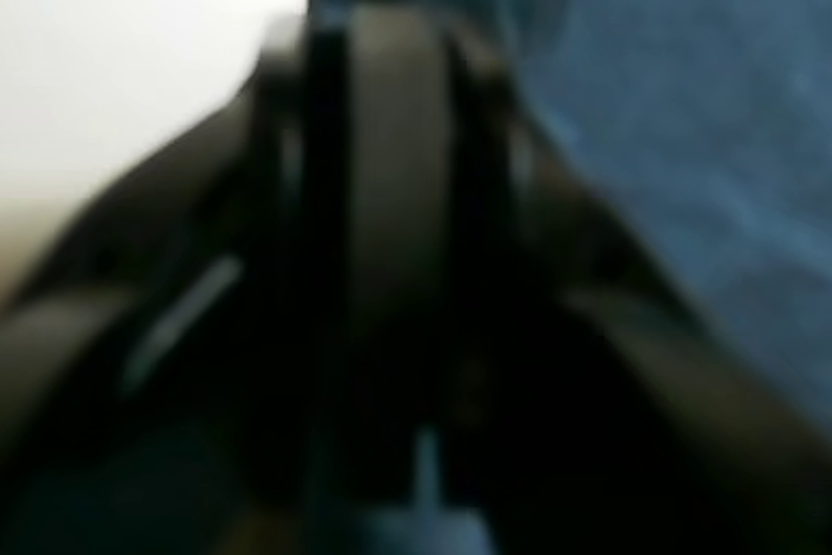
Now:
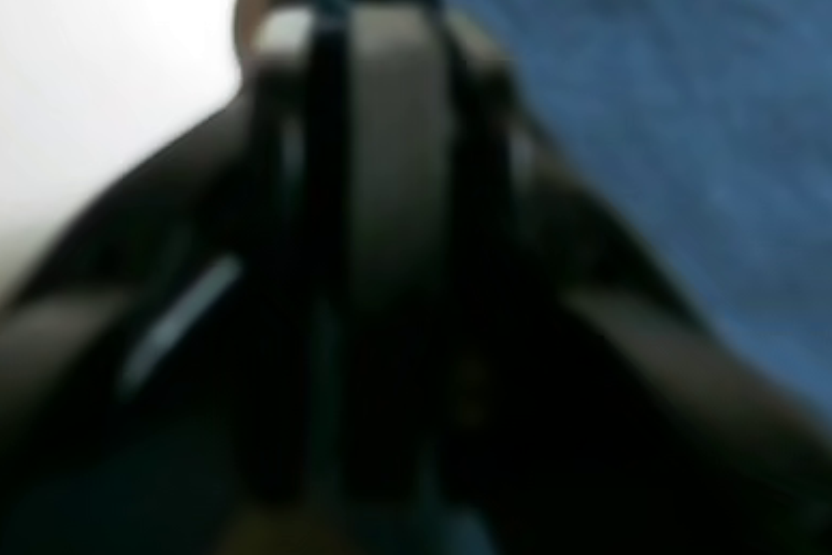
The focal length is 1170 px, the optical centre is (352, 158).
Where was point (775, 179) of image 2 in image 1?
out of view
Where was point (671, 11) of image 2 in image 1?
out of view
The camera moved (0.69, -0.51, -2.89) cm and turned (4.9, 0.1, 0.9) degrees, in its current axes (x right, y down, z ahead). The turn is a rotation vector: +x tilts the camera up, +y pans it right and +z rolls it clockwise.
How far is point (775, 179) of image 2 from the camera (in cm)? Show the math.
Same point in image 1: out of view, so can't triangulate
Depth by eye ≈ 27.1 cm
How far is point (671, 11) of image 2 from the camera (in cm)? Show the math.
Same point in image 1: out of view, so can't triangulate
Depth by eye ≈ 26.2 cm
